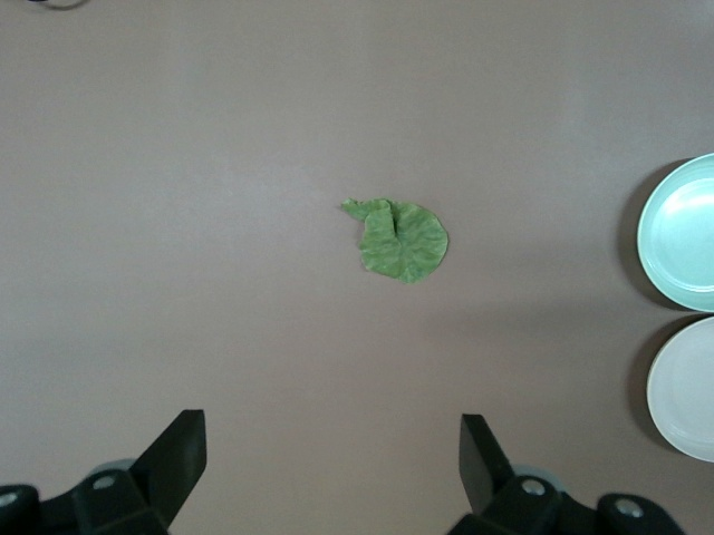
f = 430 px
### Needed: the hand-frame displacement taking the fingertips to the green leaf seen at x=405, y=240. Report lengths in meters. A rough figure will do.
0.07 m to the right, 0.07 m up, 0.42 m forward

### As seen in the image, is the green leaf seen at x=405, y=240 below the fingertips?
no

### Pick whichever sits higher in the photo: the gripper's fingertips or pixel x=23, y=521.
the gripper's fingertips

